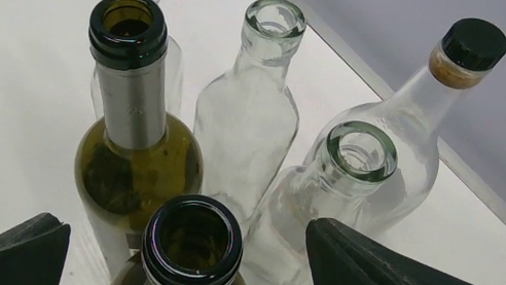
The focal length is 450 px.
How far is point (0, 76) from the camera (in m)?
0.499
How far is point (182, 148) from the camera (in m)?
0.235
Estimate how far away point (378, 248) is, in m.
0.113
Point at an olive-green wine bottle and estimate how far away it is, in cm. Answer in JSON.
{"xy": [137, 158], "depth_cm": 21.8}
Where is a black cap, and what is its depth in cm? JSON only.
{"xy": [473, 41], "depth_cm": 21.7}
